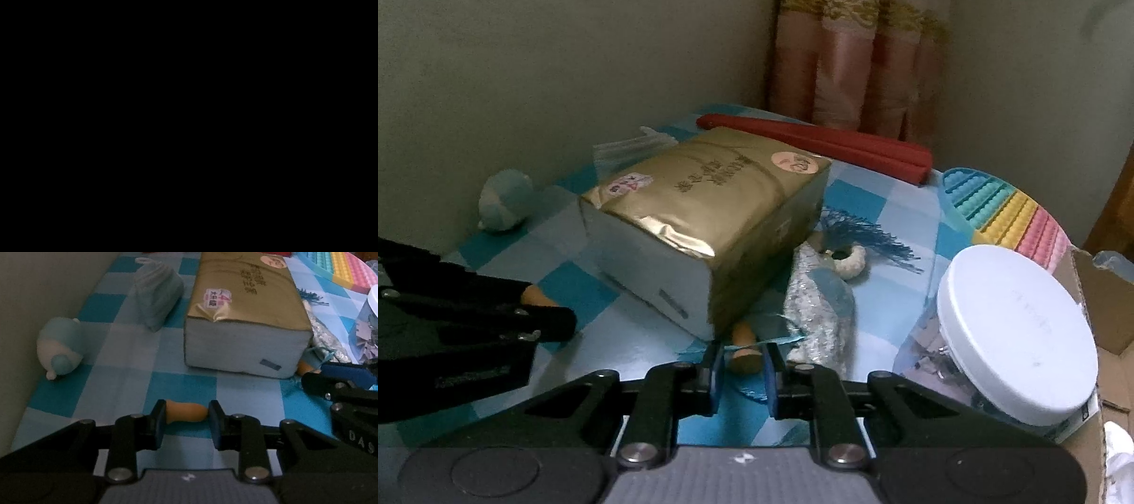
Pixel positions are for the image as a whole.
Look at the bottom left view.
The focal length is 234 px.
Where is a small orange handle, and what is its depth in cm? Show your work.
Location: (186, 411)
Edge pixels: (187, 402), (187, 422)
Apparent size = 422 - 402 = 20 px
Physical size ≈ 1.3 cm
Depth = focal length × physical size / apparent size = 234 × 1.3 / 20 = 15.2 cm
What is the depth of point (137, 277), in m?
0.202
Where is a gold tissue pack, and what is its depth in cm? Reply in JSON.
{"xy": [244, 303], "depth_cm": 16.3}
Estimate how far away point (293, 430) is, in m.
0.080
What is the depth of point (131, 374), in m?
0.192
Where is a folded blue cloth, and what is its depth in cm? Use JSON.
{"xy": [157, 293], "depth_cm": 21.4}
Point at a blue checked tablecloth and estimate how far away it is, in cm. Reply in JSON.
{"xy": [122, 353], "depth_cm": 20.8}
